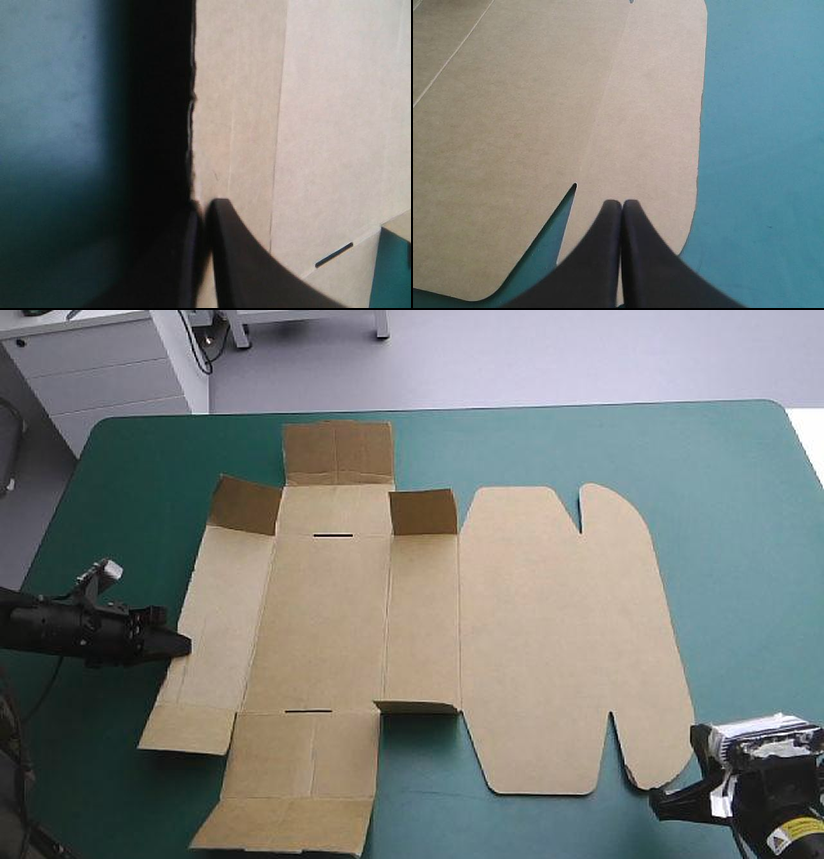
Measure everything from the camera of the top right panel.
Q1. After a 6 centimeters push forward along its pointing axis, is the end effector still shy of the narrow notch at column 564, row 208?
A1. yes

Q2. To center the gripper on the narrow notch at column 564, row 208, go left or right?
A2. left

